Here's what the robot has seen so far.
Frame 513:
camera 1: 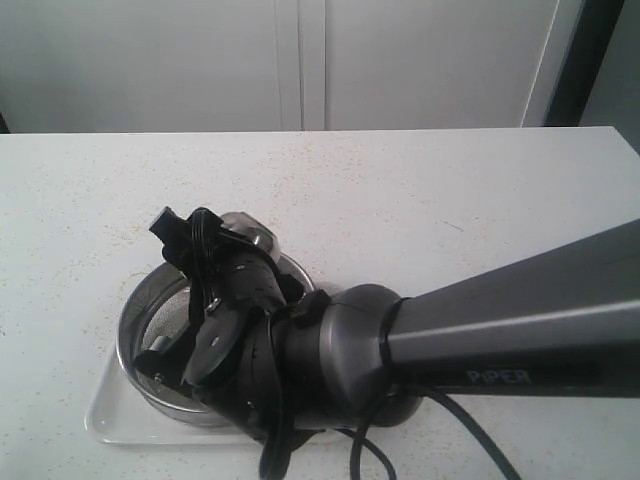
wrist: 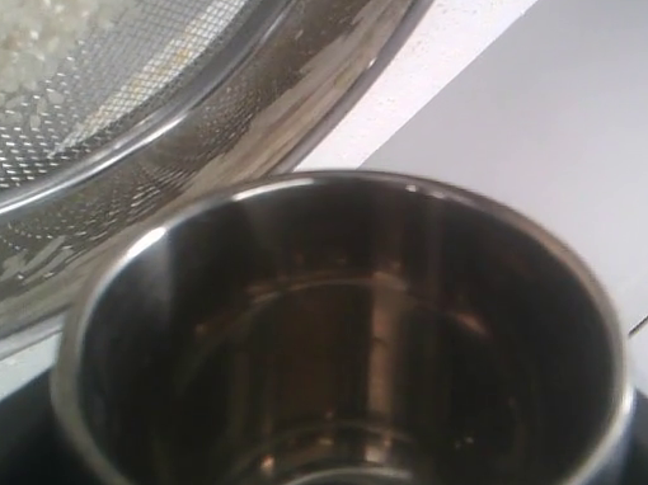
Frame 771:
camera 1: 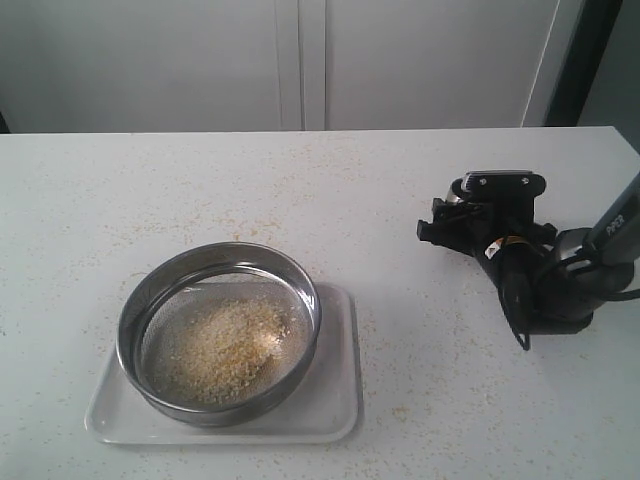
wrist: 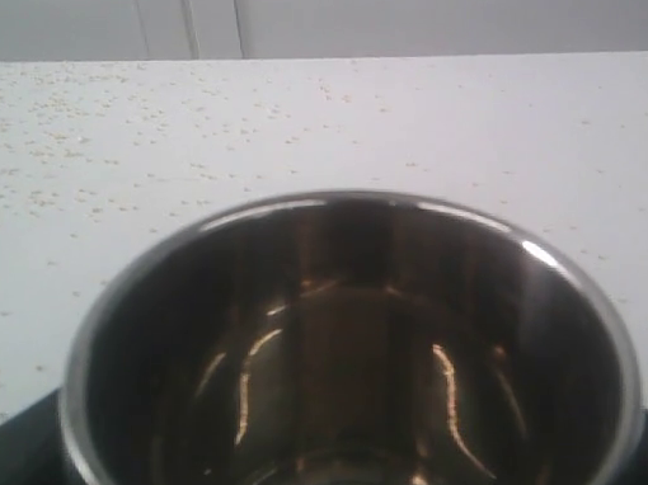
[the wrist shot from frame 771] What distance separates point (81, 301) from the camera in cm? 21.0 centimetres.
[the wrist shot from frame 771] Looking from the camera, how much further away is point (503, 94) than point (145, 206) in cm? 5.9 centimetres.
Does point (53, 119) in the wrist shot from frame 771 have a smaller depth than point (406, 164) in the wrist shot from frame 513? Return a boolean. True
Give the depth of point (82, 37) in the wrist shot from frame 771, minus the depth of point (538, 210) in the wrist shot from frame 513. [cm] -14.0 centimetres.
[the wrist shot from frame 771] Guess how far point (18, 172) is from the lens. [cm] 27.5 centimetres.
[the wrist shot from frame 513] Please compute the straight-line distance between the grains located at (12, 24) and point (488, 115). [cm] 91.3 centimetres.
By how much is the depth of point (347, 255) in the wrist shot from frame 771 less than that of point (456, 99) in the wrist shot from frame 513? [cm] 87.2 centimetres.
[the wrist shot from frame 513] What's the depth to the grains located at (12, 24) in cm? 14.6 centimetres.
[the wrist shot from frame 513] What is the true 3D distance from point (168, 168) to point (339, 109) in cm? 5.9 centimetres.
